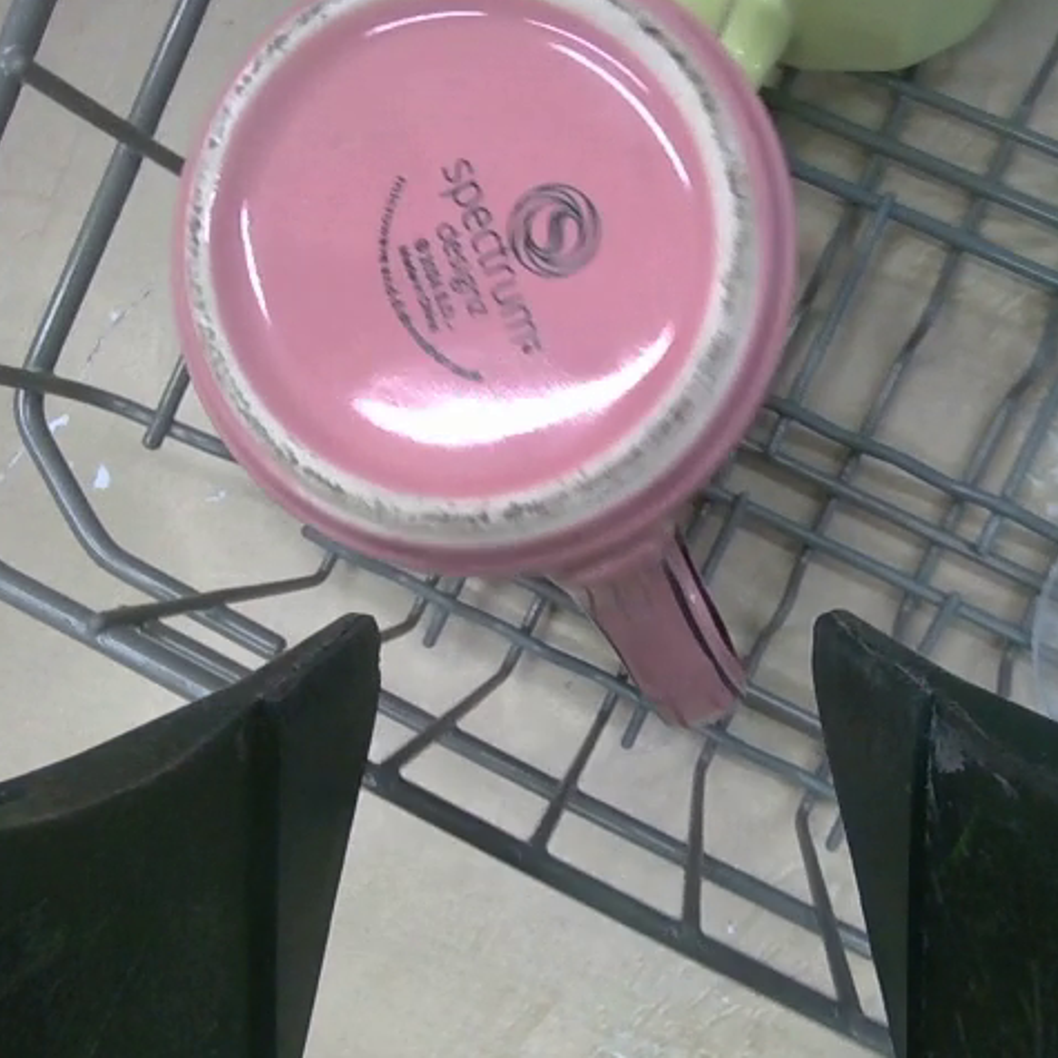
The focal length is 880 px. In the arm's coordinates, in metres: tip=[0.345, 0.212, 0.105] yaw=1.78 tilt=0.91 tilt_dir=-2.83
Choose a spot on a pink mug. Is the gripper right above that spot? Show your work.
Pink mug: at (486, 257)
Spot straight below the gripper: (643, 597)
Offset right in the picture ≈ -0.008 m
Offset up in the picture ≈ 0.052 m
Picture right, in the arm's axes = (cos(yaw), sin(yaw)) = (cos(1.78), sin(1.78)) = (-0.208, 0.978)
Picture up, in the arm's axes = (-sin(yaw), cos(yaw)) = (-0.978, -0.208)
Move = offset right × picture right + offset up × picture up = -0.008 × (-0.208, 0.978) + 0.052 × (-0.978, -0.208) = (-0.049, -0.019) m
New position = tip + move = (0.345, 0.212) + (-0.049, -0.019) = (0.296, 0.193) m
Distance to move = √((-0.049)² + (-0.019)²) = 0.053 m
Lined up (within 0.02 m)? 0.053 ≥ 0.02, so no
